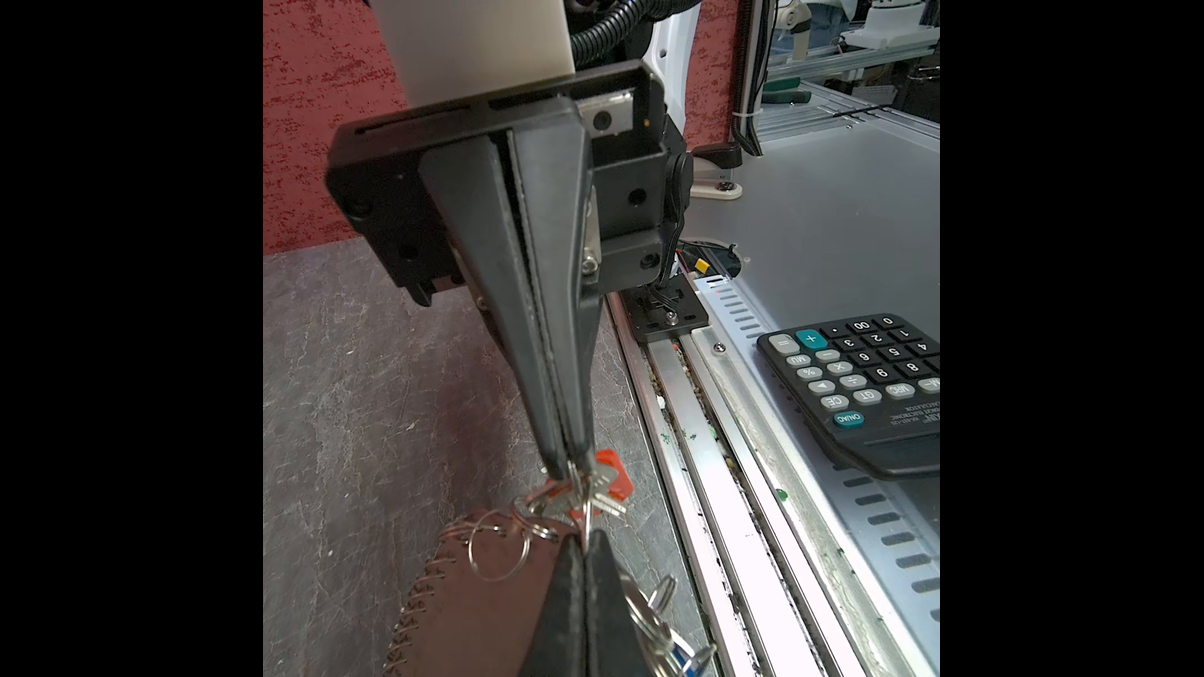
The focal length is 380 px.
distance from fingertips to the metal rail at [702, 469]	0.19 m.
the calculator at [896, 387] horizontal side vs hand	Right.
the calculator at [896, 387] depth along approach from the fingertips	0.15 m.
